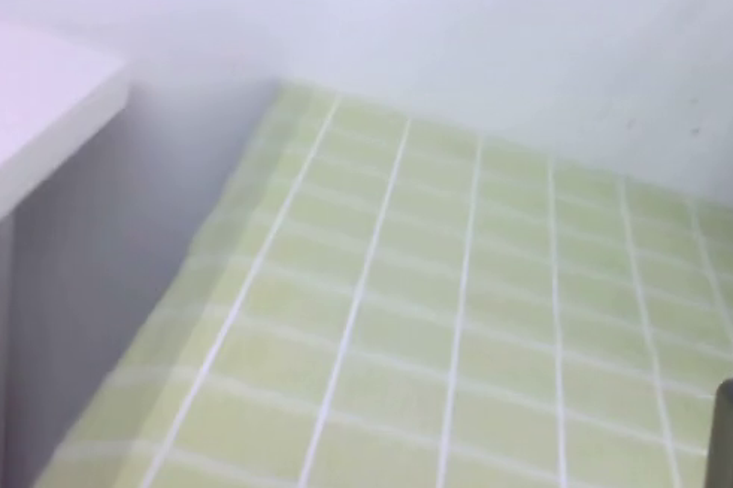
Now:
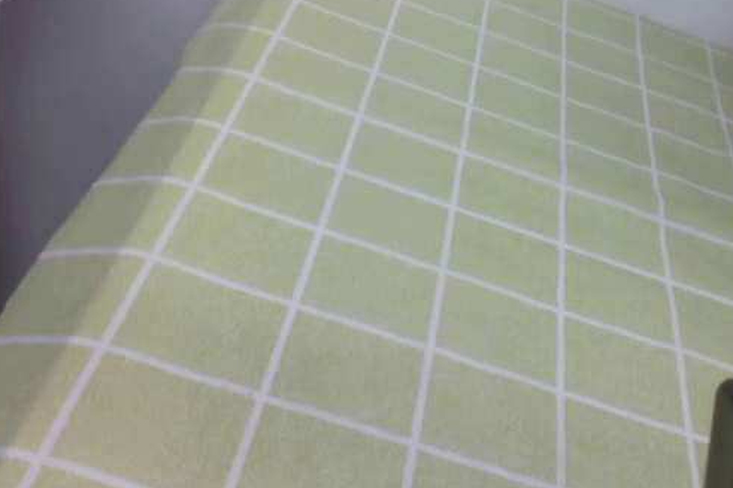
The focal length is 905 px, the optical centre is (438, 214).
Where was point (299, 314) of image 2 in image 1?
out of view
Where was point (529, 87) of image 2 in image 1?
[520, 253]
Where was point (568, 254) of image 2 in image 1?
[568, 420]
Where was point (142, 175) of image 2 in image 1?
[152, 368]
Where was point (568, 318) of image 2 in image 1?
[572, 487]
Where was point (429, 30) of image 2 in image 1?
[422, 205]
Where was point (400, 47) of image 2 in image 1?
[396, 222]
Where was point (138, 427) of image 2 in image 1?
out of view
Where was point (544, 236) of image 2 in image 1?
[543, 403]
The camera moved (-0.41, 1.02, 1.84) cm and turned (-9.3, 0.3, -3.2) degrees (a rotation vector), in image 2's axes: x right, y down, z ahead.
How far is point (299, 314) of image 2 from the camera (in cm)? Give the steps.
Match in image 1: out of view, so can't triangulate
Depth ≈ 30.6 cm
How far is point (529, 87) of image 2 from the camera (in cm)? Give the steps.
Match in image 1: (520, 253)
Lens distortion: small
Corrected for the turn = (520, 253) rotated by (9.3, -0.3, 3.2) degrees = (517, 110)
Disparity in y = 110 − 87 = 23 px
Pixels from centre = 110 − 214 = -104 px
Depth = (focal length × move down − pixels from centre × move ahead) / disparity = (905 × 1.02 − (-104) × 1.84) / 23 = (923.1 − (-191.36)) / 23 = 1114.46 / 23 = 48.5 cm
